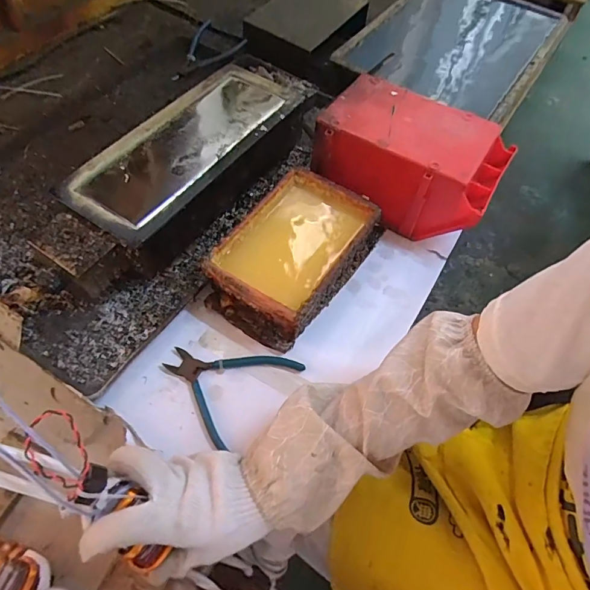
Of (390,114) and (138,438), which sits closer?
(138,438)

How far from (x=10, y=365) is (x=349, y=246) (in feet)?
1.278

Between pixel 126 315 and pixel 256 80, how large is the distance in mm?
393

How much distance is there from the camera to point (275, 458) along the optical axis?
0.338m

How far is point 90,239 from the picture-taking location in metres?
0.469

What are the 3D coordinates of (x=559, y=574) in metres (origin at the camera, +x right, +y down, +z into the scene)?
(0.220, 0.232, 0.349)

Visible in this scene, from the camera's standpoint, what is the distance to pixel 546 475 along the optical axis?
37.7 centimetres

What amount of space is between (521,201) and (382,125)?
4.694ft

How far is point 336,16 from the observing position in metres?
0.790

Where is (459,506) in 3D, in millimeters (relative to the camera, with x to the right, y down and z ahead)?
(163, 209, 416)

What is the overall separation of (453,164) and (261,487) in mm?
414

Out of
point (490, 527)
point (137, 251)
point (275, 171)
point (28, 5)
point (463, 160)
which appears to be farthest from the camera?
point (28, 5)

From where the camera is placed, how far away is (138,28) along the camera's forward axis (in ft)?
2.737

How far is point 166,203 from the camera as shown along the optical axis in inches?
19.41

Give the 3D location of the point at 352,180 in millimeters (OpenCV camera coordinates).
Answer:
(79, -158, 578)

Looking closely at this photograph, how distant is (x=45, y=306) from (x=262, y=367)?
0.271 m

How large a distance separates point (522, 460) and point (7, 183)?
742mm

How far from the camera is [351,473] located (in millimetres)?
340

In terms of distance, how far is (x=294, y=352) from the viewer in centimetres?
48.2

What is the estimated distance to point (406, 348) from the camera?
357 millimetres

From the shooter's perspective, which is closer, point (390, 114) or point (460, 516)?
point (460, 516)

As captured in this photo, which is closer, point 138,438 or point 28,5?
point 138,438

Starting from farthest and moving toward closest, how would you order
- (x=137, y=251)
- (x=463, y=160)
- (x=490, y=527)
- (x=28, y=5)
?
(x=28, y=5) → (x=463, y=160) → (x=137, y=251) → (x=490, y=527)
